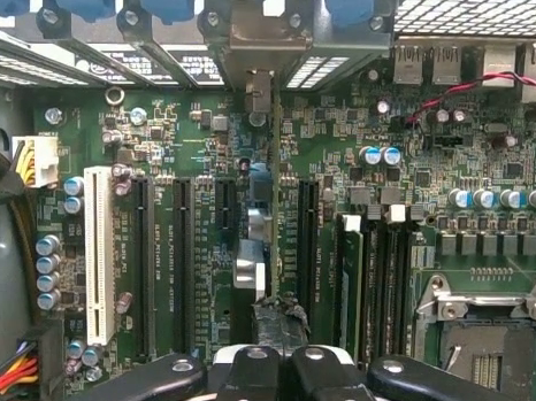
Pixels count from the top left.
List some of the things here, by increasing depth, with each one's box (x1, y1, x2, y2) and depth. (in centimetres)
- white expansion slot: [84, 167, 115, 346]; 21.5 cm
- cylindrical capacitor: [359, 146, 381, 165]; 21.7 cm
- cylindrical capacitor: [63, 176, 84, 196]; 21.8 cm
- cylindrical capacitor: [500, 190, 521, 209]; 22.0 cm
- cylindrical capacitor: [473, 190, 495, 209]; 22.1 cm
- cylindrical capacitor: [449, 188, 472, 208]; 22.1 cm
- cylindrical capacitor: [36, 254, 61, 273]; 22.1 cm
- cylindrical capacitor: [36, 234, 60, 256]; 22.2 cm
- cylindrical capacitor: [37, 290, 61, 310]; 22.2 cm
- cylindrical capacitor: [37, 272, 60, 293]; 22.2 cm
- cylindrical capacitor: [115, 292, 133, 315]; 22.6 cm
- black expansion slot: [171, 178, 196, 353]; 22.6 cm

